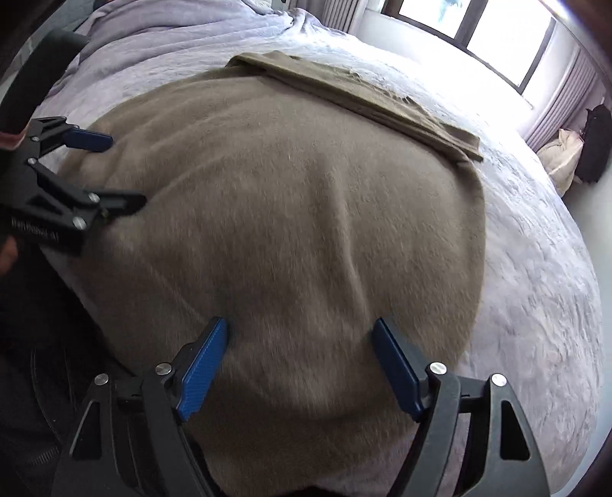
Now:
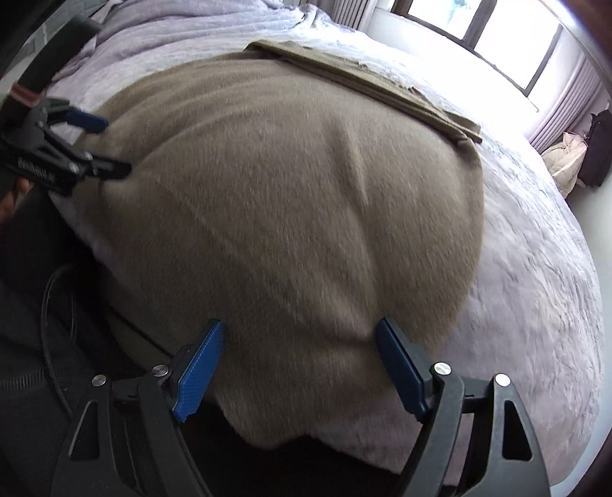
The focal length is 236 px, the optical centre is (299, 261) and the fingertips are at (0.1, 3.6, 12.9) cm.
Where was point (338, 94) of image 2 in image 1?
[327, 117]
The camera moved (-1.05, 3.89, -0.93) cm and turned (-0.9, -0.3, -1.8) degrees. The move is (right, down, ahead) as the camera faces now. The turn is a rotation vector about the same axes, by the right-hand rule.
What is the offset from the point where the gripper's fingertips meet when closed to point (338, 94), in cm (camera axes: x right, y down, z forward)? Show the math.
Match in image 1: (327, 117)
Lens distortion: too large to triangulate
Depth ≈ 21.2 cm
Right of the camera ≈ 4.4 cm
Down from the camera ≈ -18.7 cm
Offset = (right, down, depth) − fingertips = (4.4, -18.7, 21.2) − (0.1, 3.6, 12.9) = (4.3, -22.3, 8.3) cm
Would closing now pinch that exact spot? no
